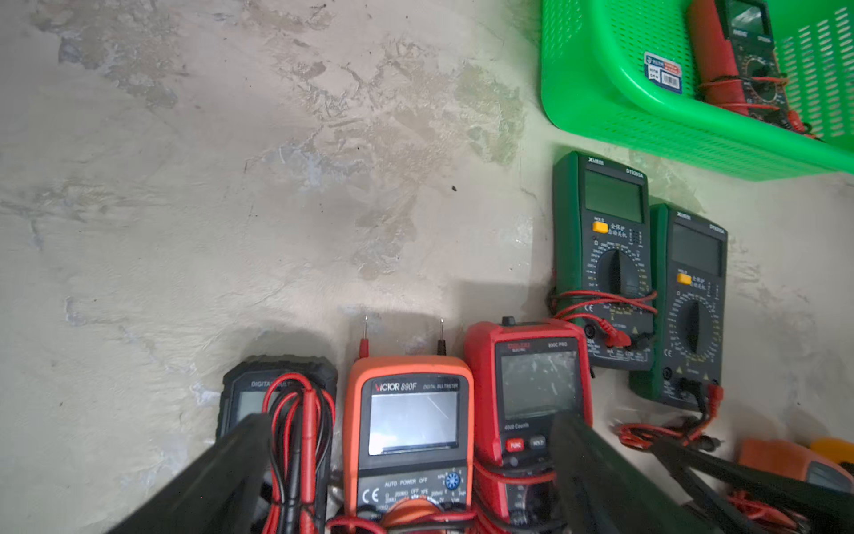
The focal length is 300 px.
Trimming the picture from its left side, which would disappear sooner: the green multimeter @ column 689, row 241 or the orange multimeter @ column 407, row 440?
the orange multimeter
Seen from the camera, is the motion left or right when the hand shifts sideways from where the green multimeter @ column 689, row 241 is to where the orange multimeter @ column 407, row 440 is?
left
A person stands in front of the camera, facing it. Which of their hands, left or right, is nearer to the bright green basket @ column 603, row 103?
left
